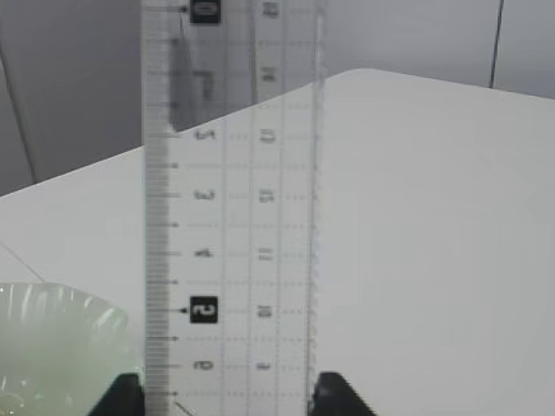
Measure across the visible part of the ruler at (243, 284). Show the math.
Physical span ~ 2.8 cm
Edges: (146, 284), (311, 284)
Span in pixels = 311 - 146 = 165 px
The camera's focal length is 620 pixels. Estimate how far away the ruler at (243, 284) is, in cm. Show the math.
Depth = focal length * physical span / span in pixels = 620 * 2.8 / 165 = 10.5 cm
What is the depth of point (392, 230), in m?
0.520
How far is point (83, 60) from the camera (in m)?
1.065
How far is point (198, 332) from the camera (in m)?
0.106
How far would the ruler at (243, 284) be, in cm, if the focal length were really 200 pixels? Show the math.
Depth = focal length * physical span / span in pixels = 200 * 2.8 / 165 = 3.4 cm
